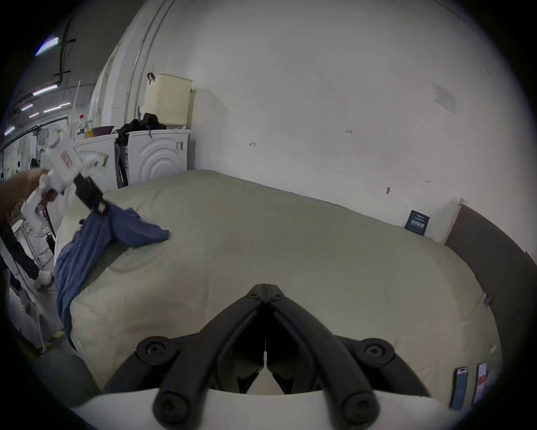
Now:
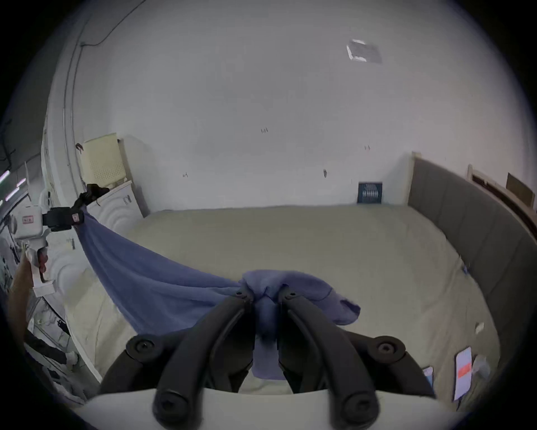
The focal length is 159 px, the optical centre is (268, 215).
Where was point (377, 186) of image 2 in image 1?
[425, 219]
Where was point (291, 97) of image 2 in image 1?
[380, 112]
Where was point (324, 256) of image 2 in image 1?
[388, 256]
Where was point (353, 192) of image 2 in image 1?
[404, 216]
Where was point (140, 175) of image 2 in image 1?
[201, 130]
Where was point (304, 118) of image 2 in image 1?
[385, 135]
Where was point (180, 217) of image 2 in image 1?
[233, 181]
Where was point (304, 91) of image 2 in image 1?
[391, 113]
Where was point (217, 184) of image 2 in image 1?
[283, 164]
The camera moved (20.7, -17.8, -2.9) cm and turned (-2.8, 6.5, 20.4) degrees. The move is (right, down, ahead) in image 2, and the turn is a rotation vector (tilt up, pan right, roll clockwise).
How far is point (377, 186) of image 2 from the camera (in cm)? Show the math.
In image 1: (425, 219)
Lens distortion: too large to triangulate
Depth: about 87.4 cm
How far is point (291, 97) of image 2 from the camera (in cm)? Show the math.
In image 1: (380, 112)
Lens distortion: too large to triangulate
Depth: about 72.8 cm
